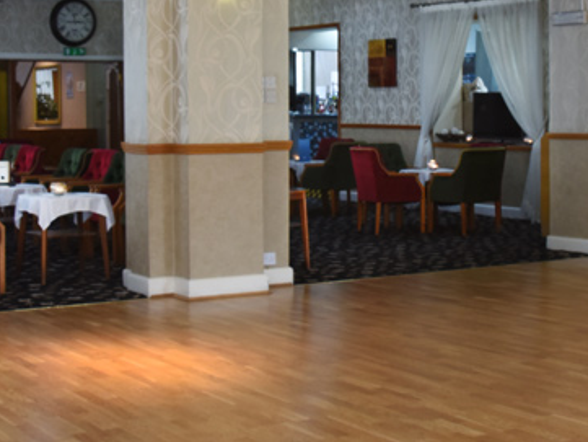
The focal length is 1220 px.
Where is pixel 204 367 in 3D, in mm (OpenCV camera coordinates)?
(-449, 741, 6277)

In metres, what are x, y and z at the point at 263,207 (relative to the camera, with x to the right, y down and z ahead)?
(-0.22, -0.10, 8.85)

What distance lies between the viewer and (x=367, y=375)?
5.99 metres

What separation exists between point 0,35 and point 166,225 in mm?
9355

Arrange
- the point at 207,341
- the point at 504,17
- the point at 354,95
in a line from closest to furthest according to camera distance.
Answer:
the point at 207,341, the point at 504,17, the point at 354,95

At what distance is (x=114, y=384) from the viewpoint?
595 cm

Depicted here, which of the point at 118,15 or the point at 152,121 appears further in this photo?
the point at 118,15

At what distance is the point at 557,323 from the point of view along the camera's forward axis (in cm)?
728

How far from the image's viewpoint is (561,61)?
1062 centimetres

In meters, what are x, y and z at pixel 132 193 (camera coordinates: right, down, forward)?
(-1.14, -0.20, 8.75)

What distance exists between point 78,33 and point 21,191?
27.9ft

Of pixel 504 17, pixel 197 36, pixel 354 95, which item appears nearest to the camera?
pixel 197 36

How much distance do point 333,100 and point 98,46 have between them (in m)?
3.57

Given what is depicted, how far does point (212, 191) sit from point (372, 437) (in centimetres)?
384

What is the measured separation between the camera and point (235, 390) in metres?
5.76

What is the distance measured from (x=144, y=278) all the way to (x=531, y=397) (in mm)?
3826

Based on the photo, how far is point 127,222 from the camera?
8.84 metres

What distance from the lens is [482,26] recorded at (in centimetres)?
1352

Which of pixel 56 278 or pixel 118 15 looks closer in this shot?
pixel 56 278

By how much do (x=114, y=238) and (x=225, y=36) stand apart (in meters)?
3.12

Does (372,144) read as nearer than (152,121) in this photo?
No

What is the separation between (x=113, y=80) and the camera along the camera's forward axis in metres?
17.8

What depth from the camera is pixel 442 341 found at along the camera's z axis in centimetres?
679
